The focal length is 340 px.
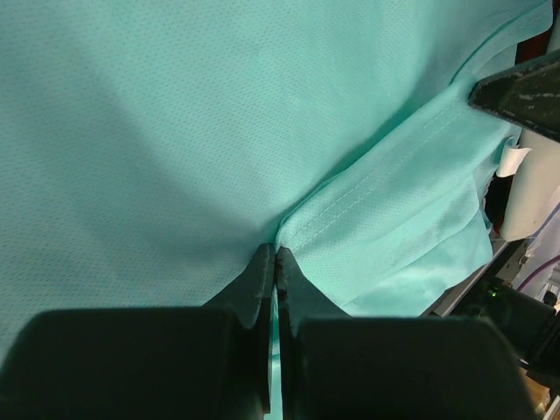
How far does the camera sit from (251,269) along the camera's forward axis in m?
0.116

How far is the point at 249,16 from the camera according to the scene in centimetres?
11.0

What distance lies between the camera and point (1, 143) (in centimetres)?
8.4

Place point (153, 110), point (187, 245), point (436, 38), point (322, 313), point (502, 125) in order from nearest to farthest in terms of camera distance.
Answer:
point (322, 313)
point (153, 110)
point (187, 245)
point (436, 38)
point (502, 125)

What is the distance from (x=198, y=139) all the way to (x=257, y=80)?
0.030 metres

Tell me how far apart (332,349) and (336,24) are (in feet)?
0.432

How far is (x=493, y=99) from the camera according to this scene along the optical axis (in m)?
0.158

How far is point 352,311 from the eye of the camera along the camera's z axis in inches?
8.44

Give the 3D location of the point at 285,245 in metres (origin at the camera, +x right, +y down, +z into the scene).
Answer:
(0.002, 0.014, 0.152)

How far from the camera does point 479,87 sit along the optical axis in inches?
6.26

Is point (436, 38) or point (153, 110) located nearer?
point (153, 110)

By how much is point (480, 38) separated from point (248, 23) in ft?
0.480

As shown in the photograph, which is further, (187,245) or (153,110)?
(187,245)

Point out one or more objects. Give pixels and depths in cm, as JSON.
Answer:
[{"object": "mint-teal t-shirt", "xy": [175, 131], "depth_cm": 10.9}]

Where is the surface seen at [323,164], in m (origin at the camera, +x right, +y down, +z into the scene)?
(0.019, -0.022, 0.154)

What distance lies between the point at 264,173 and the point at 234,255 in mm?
37

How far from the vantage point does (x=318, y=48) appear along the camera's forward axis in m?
0.130

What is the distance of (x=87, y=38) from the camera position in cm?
8.6
